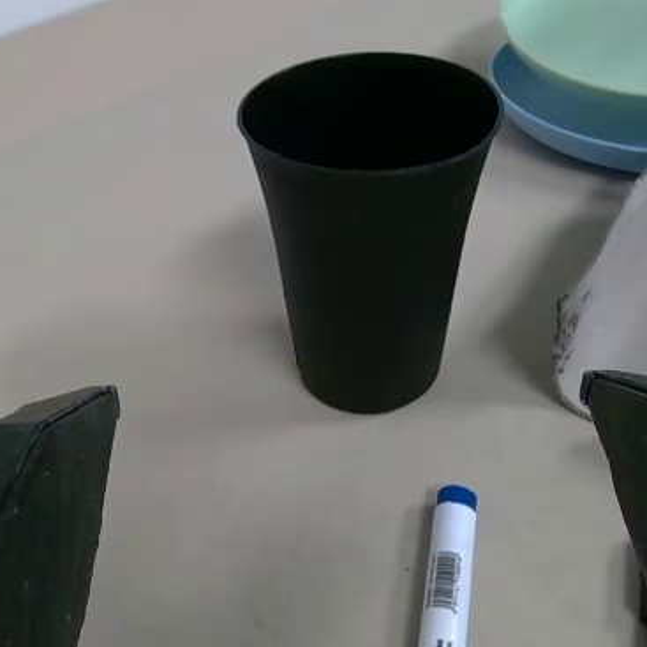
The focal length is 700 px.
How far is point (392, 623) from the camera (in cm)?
19.6
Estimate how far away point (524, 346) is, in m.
0.265
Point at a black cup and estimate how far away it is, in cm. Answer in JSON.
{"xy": [365, 224], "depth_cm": 18.5}
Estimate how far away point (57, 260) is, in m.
0.320
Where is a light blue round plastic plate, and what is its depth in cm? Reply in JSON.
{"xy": [617, 133], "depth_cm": 35.9}
